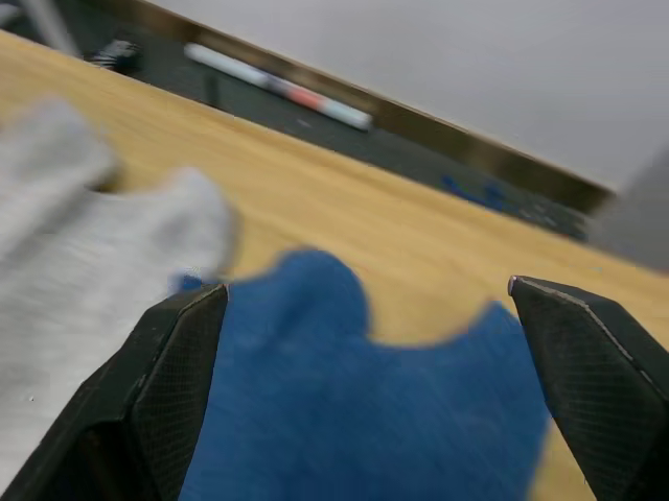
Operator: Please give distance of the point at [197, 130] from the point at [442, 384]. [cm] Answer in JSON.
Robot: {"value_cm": 20.6}
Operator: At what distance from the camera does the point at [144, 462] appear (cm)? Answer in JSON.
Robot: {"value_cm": 6.2}
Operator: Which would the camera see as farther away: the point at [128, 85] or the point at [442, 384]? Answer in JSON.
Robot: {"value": "point at [128, 85]"}
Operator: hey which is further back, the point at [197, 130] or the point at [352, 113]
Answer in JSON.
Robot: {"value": "point at [352, 113]"}
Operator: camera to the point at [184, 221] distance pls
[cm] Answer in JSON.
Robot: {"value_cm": 21.7}
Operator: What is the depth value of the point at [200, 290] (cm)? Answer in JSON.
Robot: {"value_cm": 9.7}
